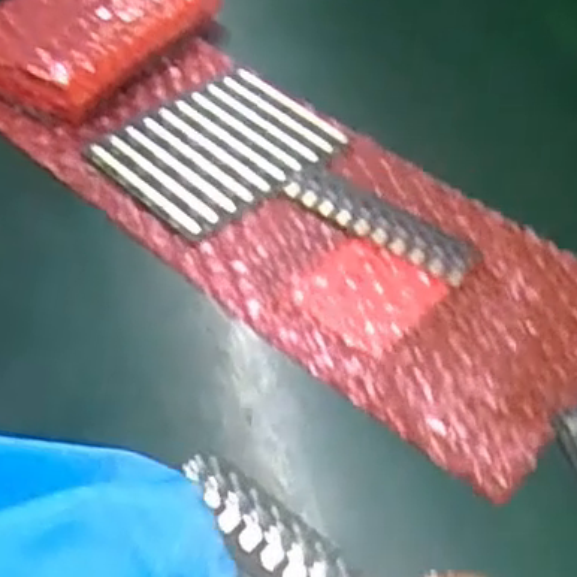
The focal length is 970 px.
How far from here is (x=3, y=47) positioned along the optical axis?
1.664 ft

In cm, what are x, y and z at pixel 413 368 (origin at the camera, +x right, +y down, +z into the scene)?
(4.8, 3.1, 37.0)

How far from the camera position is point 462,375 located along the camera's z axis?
0.36m

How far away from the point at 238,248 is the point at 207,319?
3.8 cm

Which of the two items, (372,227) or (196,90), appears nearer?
(372,227)

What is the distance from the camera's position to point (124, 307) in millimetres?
411

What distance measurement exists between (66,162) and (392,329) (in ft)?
0.60

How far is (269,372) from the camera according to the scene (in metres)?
0.38

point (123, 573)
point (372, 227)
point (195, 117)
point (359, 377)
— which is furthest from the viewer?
point (195, 117)

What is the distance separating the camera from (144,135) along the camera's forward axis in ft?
1.55

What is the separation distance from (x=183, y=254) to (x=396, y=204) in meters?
0.10

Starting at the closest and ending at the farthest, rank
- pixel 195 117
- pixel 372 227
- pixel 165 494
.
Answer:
pixel 165 494, pixel 372 227, pixel 195 117

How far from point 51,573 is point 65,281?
21.4 centimetres

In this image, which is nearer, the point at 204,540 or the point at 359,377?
the point at 204,540

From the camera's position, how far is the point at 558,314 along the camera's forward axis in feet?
1.25

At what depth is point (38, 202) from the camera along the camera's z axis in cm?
45.4

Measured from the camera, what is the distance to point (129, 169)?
0.46 meters

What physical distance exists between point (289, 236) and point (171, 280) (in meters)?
0.05

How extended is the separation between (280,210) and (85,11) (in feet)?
0.57

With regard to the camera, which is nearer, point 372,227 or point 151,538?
point 151,538

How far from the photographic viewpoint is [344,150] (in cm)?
45.6

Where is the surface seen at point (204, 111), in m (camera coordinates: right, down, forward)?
(-0.042, -0.088, 0.482)

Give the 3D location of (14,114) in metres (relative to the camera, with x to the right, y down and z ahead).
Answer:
(-0.135, -0.087, 0.491)
